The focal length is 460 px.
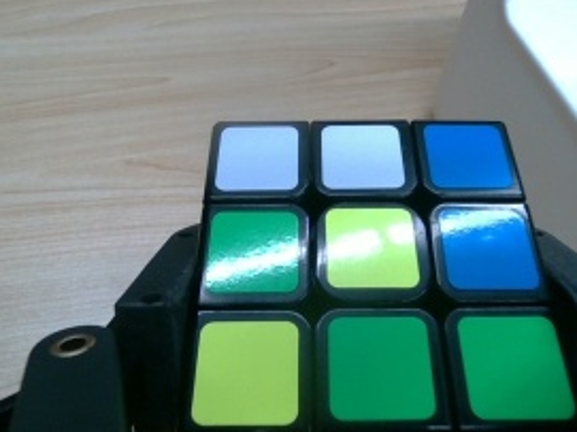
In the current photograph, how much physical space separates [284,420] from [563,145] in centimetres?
14.0

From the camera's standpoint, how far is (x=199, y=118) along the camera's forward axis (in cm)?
25.1

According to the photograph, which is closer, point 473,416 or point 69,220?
point 473,416

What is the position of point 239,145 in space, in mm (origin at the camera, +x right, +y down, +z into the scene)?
(-10, -14, 93)

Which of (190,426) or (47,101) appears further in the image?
(47,101)

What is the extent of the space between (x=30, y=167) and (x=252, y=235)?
18.7 cm

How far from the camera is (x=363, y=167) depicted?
89 mm

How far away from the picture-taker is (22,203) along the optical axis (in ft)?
0.704

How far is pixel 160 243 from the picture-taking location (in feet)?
0.682

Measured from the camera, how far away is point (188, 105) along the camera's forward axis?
25.6 cm

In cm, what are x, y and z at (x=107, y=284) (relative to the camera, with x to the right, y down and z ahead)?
(-7.5, 2.9, 19.6)

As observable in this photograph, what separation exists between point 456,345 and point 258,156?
50 millimetres

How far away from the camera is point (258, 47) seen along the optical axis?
286 millimetres

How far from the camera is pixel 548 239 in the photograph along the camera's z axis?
88mm

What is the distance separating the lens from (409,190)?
8.6cm

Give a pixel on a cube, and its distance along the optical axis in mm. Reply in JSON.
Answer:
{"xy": [373, 281], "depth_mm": 77}

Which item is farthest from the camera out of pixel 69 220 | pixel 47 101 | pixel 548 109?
pixel 47 101

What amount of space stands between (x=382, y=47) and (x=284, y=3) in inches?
2.92
